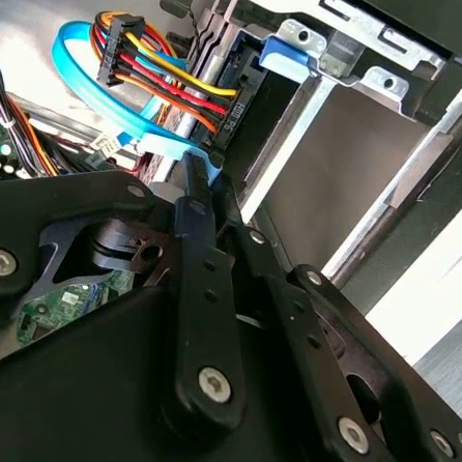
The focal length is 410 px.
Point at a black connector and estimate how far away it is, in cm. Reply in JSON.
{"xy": [124, 24], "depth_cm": 14.0}
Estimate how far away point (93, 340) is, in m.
0.072
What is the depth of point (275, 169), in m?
0.164
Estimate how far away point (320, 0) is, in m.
0.121
